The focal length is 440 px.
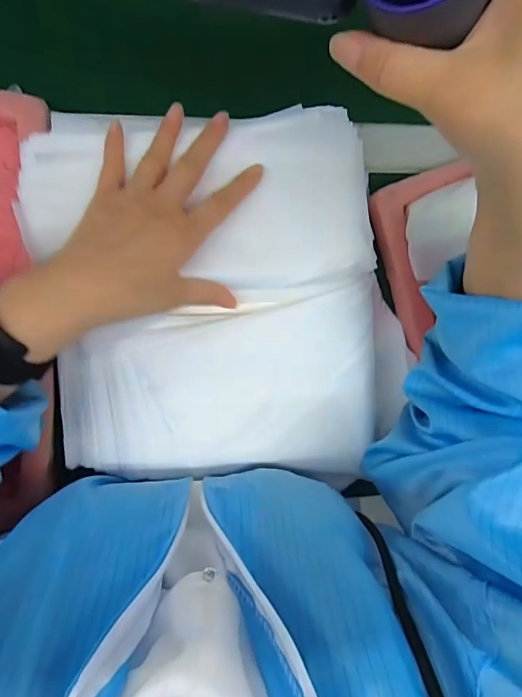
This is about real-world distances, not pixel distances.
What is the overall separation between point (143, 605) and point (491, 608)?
158 mm

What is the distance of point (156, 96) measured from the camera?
585 millimetres

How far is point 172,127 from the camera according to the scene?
0.309 meters

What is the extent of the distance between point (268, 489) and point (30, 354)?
0.180 metres

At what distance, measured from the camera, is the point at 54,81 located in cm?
50.2

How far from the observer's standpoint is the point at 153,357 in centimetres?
33.7

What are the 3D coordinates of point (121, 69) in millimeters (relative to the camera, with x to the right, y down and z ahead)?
(-178, -357, 545)

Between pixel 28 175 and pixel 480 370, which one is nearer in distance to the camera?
pixel 480 370

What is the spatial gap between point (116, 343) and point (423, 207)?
26.7 centimetres

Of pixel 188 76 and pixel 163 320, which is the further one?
pixel 188 76

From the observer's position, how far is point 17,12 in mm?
444

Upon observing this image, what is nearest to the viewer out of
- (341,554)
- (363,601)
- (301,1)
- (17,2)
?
(301,1)

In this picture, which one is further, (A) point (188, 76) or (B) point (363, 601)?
(A) point (188, 76)

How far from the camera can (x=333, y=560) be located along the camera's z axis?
0.843 ft

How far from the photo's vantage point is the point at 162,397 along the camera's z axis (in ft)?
1.116

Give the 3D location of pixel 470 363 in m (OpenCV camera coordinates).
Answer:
(0.129, 0.009, 0.269)

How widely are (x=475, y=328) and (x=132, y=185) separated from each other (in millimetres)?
237

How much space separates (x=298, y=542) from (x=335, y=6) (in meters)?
0.280

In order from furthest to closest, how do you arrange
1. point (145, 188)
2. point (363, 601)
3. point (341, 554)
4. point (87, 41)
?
point (87, 41), point (145, 188), point (341, 554), point (363, 601)

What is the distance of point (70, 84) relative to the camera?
517 millimetres

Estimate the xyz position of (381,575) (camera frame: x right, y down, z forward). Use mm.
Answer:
(67, 126, 247)

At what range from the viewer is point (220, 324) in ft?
1.130

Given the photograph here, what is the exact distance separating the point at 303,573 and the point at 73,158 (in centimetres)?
31.6
